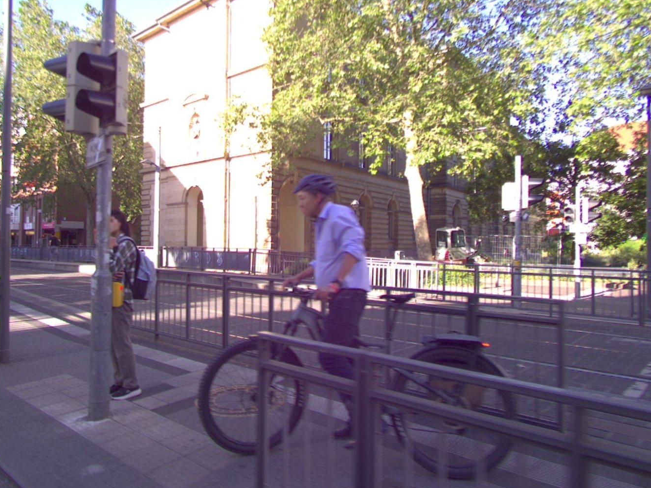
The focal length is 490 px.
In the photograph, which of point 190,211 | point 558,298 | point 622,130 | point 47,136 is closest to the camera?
point 558,298

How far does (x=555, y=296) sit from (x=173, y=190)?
2907 cm

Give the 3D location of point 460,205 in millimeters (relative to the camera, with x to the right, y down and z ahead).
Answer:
(11478, -3276, 43866)

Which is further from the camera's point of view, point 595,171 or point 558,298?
point 595,171

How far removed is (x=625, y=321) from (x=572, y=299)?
8.07m

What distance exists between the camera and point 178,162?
29.2 metres

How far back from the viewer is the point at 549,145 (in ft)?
86.1

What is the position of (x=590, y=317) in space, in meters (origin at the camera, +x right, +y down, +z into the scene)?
(5.00, 1.36, 10.08)

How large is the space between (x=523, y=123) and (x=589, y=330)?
45.1ft

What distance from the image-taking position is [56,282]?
15.9 m

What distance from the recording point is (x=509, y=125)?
2134cm

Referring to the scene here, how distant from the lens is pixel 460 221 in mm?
44293

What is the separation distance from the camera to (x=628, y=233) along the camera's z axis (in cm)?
2999

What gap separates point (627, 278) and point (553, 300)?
7106mm

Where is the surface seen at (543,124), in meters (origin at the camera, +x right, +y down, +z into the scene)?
(9.50, -5.17, 22.73)

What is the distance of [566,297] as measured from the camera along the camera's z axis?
3433 millimetres

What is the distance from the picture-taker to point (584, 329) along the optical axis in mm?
8791

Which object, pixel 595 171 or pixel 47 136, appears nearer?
pixel 595 171

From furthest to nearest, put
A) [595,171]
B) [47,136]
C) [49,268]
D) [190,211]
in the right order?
[47,136] → [190,211] → [595,171] → [49,268]

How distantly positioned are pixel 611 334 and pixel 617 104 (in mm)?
7614

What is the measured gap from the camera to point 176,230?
29.8 m

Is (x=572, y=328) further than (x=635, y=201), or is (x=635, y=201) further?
(x=635, y=201)

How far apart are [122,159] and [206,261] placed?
73.5 feet
